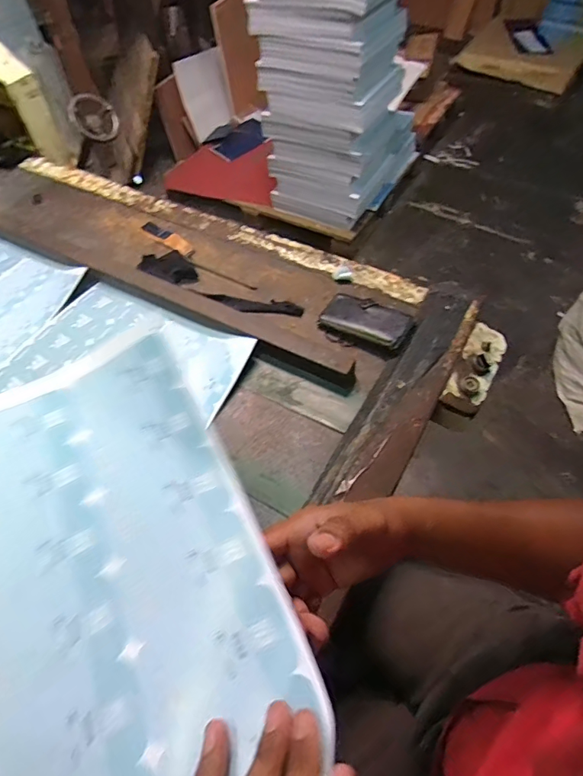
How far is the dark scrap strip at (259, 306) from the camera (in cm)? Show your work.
Edge pixels: (205, 297), (301, 307)
Actual size across the view: about 17.9 cm
Size in the image = sqrt((301 - 205)^2 + (307 - 297)^2) = 97 px
Focal length: about 450 px
Distance from the camera = focal length * actual size / size in the image = 450 * 17.9 / 97 = 83.0 cm
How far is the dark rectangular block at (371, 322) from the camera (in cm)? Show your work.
Edge pixels: (325, 307), (409, 334)
Actual size across the view: about 15.7 cm
Size in the image = sqrt((409 - 325)^2 + (334 - 307)^2) = 88 px
Distance from the camera = focal length * actual size / size in the image = 450 * 15.7 / 88 = 80.3 cm
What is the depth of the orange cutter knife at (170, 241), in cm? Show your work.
Edge pixels: (141, 226), (194, 252)
Actual size across the view: about 12.7 cm
Size in the image = sqrt((194 - 141)^2 + (252 - 226)^2) = 59 px
Distance from the camera = focal length * actual size / size in the image = 450 * 12.7 / 59 = 96.9 cm
